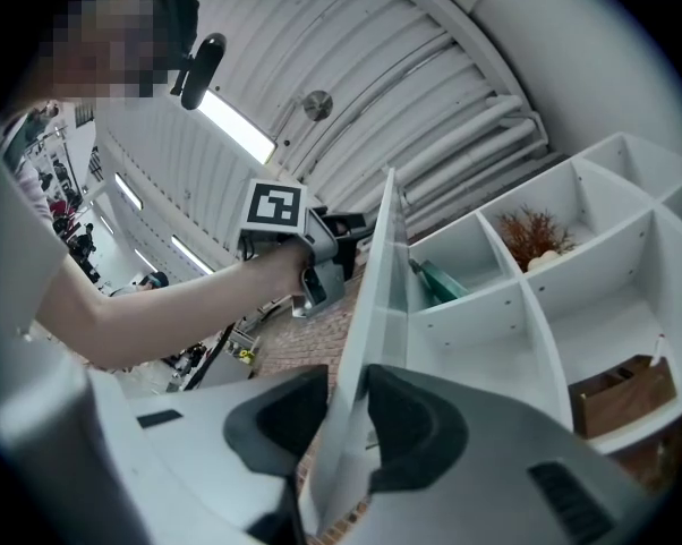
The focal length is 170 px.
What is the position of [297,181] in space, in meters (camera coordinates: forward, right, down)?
(1.559, -0.432, -0.890)

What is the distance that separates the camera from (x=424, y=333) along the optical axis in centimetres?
43.2

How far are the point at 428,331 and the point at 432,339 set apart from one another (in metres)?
0.044

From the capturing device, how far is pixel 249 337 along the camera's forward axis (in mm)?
2517

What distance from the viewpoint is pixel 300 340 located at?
156.2 centimetres

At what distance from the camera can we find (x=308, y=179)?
156.0cm

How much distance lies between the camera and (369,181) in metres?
1.421

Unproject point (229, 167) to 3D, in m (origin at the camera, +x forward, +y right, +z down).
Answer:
(1.654, -1.317, -1.243)

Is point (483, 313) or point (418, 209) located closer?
point (483, 313)

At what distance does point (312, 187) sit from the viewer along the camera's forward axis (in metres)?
1.606

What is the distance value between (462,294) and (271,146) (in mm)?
1436

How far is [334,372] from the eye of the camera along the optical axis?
36.62 inches

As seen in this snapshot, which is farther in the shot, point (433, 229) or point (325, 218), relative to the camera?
point (433, 229)

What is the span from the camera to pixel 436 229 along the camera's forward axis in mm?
1089

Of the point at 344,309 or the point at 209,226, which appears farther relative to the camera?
the point at 209,226

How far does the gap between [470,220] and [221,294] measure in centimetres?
66.5

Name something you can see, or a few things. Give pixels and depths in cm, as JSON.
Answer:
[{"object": "green bottle", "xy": [438, 280], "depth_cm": 46.7}]

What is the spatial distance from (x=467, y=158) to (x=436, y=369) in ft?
3.701
